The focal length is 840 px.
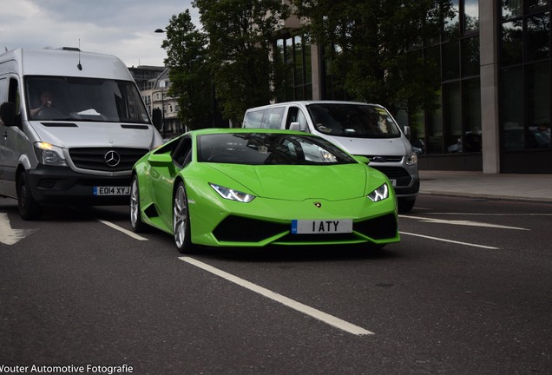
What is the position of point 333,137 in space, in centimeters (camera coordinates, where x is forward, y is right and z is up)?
(1429, 98, 85)

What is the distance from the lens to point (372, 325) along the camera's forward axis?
196 inches

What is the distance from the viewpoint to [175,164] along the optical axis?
8.91 m

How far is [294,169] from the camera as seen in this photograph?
8273 mm

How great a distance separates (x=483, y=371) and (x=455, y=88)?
27.6 metres

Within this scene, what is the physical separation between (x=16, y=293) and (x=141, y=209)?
13.5ft

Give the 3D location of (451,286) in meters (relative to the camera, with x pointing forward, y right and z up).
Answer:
(6.33, 1.32, -0.74)

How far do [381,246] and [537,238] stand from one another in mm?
2493

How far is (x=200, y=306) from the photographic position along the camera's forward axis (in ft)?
18.5

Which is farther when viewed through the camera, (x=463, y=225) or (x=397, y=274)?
(x=463, y=225)

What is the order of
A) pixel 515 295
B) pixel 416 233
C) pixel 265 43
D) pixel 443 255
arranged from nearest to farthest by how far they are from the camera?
pixel 515 295 → pixel 443 255 → pixel 416 233 → pixel 265 43

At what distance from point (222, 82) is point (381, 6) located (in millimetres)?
12674

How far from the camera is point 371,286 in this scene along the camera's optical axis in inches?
249

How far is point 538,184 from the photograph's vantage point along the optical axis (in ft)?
67.6

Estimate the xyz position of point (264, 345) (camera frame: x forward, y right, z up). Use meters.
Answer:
(4.55, -0.06, -0.85)

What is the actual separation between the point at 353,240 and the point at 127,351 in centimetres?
360

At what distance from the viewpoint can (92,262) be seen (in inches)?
311

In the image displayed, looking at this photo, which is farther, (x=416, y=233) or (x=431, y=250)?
(x=416, y=233)

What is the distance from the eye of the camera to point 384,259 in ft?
25.6

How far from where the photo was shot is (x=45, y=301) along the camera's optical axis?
5.89 metres

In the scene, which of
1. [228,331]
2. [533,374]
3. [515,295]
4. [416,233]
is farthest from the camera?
[416,233]

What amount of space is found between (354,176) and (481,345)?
12.5ft

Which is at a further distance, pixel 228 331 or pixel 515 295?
pixel 515 295
